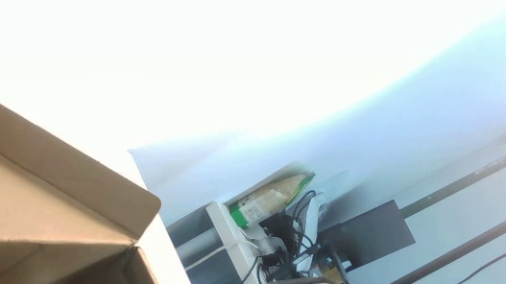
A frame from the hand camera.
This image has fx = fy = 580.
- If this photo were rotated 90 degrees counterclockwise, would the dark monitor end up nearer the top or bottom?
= top
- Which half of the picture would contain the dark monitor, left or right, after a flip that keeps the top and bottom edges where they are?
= left
